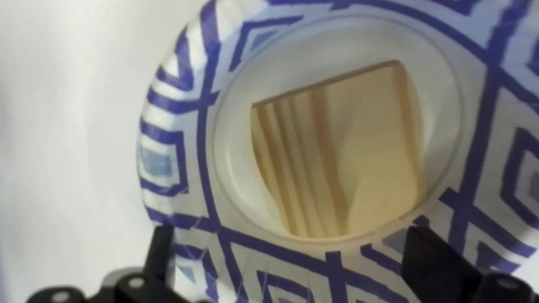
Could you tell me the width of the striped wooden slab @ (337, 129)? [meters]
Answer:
0.063
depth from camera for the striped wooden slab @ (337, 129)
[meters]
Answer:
0.164
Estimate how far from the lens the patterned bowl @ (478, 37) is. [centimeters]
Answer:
13.5
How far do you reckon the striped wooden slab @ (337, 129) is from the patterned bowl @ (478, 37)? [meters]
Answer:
0.053
